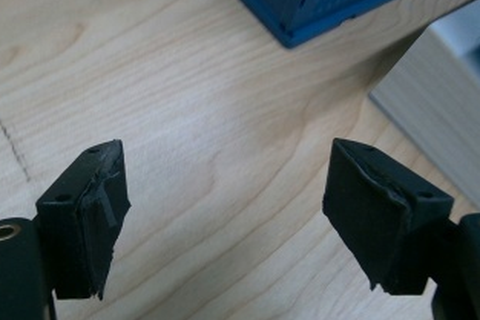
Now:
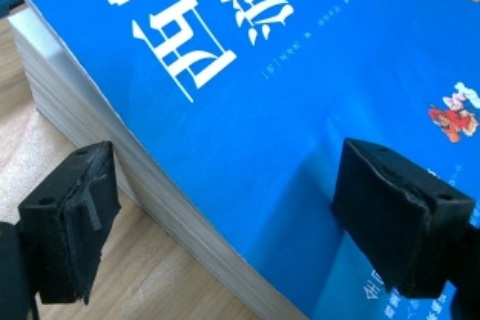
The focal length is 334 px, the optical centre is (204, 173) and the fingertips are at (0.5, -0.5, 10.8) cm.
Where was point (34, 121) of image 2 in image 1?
[364, 109]
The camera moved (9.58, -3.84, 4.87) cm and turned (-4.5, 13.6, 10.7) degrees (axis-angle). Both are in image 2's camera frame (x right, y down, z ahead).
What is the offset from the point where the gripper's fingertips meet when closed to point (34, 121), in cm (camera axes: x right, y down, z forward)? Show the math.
Same point in image 1: (364, 109)
Lens distortion: small
Without the rotation = (364, 109) rotated by (4.5, -13.6, -10.7) degrees = (262, 67)
Parallax in x = 262 − 34 = 228 px
Pixels from centre = 262 − 204 = 58 px
Depth = (focal length × move right − pixels from centre × move ahead) / parallax = (334 × 9.58 − 58 × 4.87) / 228 = (3199.72 − 282.46) / 228 = 2917.26 / 228 = 12.8 cm
Right of the camera = (x − centre x) × depth / focal length = (34 − 204) × 12.8 / 334 = -6.5 cm
Down from the camera = (y − centre y) × depth / focal length = (121 − 173) × 12.8 / 334 = -2.0 cm
Offset = (right, down, depth) − fingertips = (-6.5, -2.0, 12.8) − (0.5, -0.5, 10.8) = (-7.0, -1.5, 2.0) cm
Between the fingers? no
